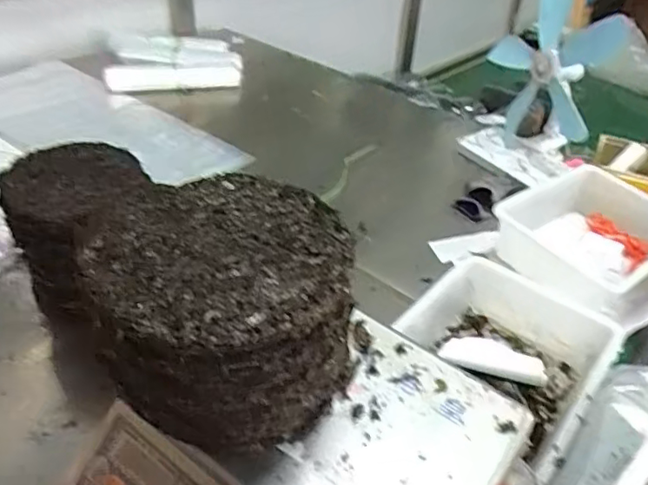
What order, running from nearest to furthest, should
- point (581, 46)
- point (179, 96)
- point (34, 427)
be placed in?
point (34, 427), point (581, 46), point (179, 96)

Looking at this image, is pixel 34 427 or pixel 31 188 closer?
pixel 34 427

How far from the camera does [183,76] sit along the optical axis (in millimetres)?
1789

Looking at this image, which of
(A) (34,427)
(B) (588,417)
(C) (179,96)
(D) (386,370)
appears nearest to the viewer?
(D) (386,370)

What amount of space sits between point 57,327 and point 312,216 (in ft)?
2.03

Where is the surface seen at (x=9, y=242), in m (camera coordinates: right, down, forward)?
(-0.577, 0.001, 1.076)

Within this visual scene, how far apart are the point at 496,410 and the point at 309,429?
0.590 feet

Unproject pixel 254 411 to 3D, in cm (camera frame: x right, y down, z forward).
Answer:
(-5.4, 13.3, 44.6)

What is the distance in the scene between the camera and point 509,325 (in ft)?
3.17

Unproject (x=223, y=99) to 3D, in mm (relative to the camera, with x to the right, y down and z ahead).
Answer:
(-299, -428, 1728)

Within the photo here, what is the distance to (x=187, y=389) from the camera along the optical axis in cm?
42.8

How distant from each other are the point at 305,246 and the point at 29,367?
61.4 cm

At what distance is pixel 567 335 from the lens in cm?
92.2

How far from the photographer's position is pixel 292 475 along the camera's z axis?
47.1 centimetres

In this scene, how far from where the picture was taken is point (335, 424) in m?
0.52

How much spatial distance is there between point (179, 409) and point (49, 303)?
2.001ft

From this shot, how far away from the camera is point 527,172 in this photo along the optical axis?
139.0 centimetres

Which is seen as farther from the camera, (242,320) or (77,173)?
(77,173)

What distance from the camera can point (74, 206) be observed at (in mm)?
875

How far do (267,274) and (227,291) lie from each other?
35 millimetres

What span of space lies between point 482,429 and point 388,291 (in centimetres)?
59.1

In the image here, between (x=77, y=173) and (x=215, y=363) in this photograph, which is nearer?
(x=215, y=363)

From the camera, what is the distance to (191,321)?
1.334 ft
